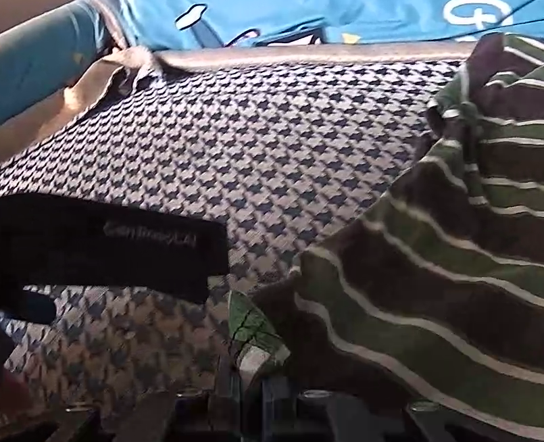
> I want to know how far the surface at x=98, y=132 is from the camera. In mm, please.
597 mm.
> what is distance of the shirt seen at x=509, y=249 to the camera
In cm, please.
25.9 cm.
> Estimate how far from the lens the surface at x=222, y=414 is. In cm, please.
9.3 cm.
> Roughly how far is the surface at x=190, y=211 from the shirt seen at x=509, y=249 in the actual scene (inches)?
9.5 in.
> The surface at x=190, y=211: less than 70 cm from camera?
Yep.
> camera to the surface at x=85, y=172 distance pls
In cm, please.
50.5 cm.
